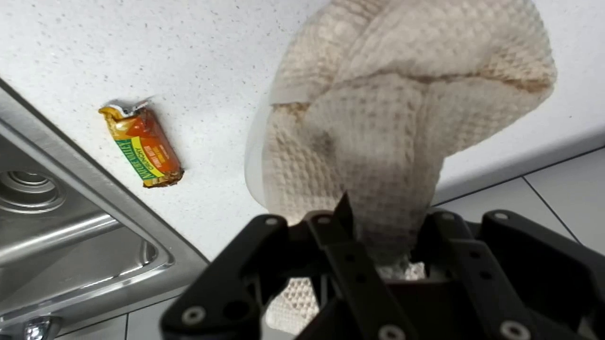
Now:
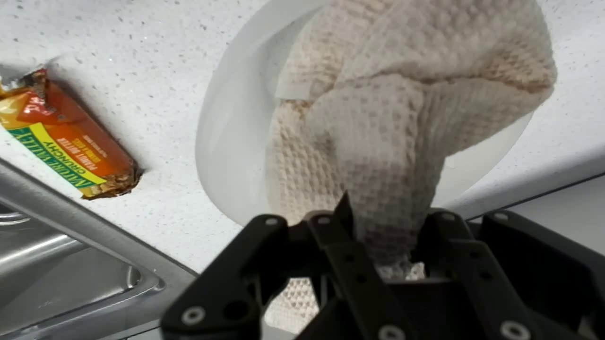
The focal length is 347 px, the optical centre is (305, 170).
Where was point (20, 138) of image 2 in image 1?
[121, 145]
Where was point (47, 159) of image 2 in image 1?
[132, 159]
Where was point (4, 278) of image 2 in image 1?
[36, 256]
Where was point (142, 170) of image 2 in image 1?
[183, 169]
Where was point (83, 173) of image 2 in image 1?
[151, 169]
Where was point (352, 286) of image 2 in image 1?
on the gripper
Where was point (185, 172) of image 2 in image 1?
[211, 171]
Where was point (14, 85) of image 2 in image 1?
[131, 113]
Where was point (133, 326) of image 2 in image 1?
[136, 302]
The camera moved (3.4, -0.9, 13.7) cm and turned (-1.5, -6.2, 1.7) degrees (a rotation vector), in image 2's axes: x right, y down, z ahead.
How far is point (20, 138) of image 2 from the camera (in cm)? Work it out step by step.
In image 1: (121, 145)
Lens distortion: small
With the camera's turn undone = (121, 145) rotated by (1.5, 6.2, -1.7) degrees = (166, 142)
Disparity in x = 166 - 20 = 146 px
Pixels from centre = 166 - 305 = -139 px
Depth = (focal length * move right - pixels from centre * move ahead) / disparity = (347 * 3.4 - (-139) * 13.7) / 146 = (1179.8 - (-1904.3)) / 146 = 3084.1 / 146 = 21.1 cm
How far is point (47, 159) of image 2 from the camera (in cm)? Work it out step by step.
In image 1: (132, 159)
Lens distortion: small
With the camera's turn undone = (132, 159) rotated by (1.5, 6.2, -1.7) degrees = (176, 155)
Disparity in x = 176 - 47 = 129 px
Pixels from centre = 176 - 305 = -129 px
Depth = (focal length * move right - pixels from centre * move ahead) / disparity = (347 * 3.4 - (-129) * 13.7) / 129 = (1179.8 - (-1767.3)) / 129 = 2947.1 / 129 = 22.8 cm
